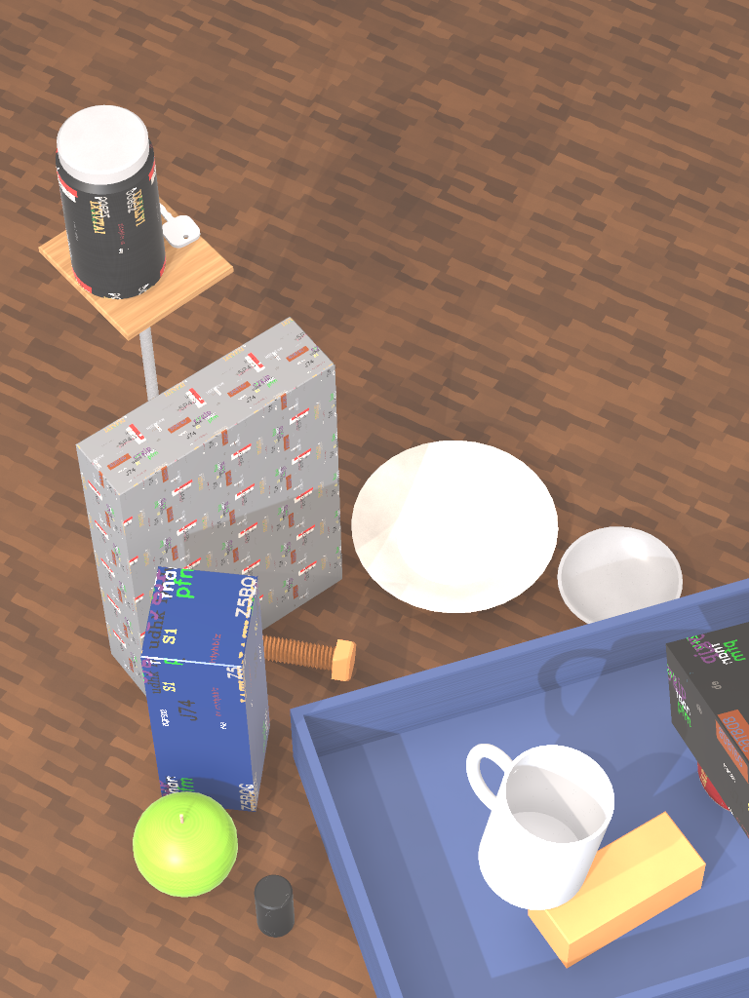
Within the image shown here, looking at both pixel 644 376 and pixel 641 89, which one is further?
pixel 641 89

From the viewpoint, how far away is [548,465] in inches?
90.96

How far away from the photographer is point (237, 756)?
6.775 ft

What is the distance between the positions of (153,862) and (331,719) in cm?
17.4

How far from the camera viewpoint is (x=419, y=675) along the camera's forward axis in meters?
2.11

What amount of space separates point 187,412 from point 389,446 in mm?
365

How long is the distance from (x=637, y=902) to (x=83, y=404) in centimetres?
64.8

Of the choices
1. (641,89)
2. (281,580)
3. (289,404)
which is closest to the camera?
(289,404)

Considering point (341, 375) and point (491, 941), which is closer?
point (491, 941)

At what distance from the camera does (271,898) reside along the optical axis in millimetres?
2041

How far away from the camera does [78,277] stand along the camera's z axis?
2.06 meters

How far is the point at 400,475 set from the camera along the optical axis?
2289 millimetres

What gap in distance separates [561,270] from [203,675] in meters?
0.62

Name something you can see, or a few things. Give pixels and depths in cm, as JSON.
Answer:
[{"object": "bowl", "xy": [617, 573], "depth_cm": 224.7}, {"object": "mug", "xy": [549, 811], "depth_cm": 206.7}]

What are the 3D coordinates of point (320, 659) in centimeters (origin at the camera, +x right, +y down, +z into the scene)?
(-4.2, 12.5, 218.6)

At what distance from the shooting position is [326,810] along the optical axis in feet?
6.73

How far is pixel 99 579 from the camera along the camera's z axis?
6.951 feet

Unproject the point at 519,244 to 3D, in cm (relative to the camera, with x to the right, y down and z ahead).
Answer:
(12.5, -22.1, 243.9)
